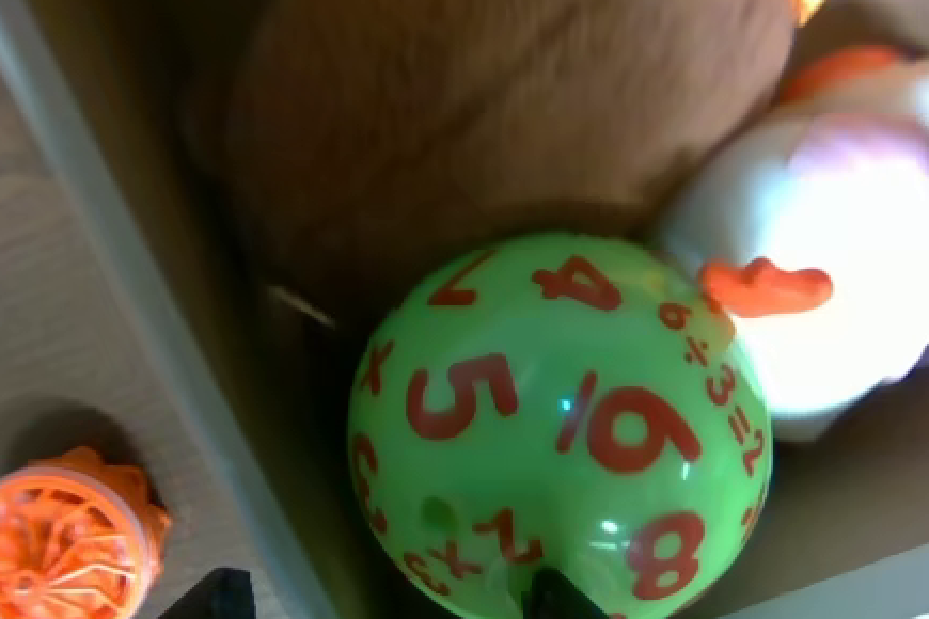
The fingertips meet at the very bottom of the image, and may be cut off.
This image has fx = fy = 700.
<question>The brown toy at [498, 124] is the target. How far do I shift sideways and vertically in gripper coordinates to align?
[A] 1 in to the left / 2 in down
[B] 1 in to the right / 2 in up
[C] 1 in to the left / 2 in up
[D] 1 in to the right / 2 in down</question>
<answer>[B]</answer>
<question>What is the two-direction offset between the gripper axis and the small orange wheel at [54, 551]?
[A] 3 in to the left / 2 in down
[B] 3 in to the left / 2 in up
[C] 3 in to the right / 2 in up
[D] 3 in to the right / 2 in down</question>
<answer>[A]</answer>
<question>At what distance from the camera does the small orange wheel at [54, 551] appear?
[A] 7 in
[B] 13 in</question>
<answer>[A]</answer>
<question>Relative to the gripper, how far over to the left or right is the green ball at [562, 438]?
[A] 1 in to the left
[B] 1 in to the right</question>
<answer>[B]</answer>
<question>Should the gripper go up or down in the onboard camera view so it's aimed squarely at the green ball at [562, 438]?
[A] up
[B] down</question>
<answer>[A]</answer>
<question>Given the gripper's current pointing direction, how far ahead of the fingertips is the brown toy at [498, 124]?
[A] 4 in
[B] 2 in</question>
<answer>[B]</answer>
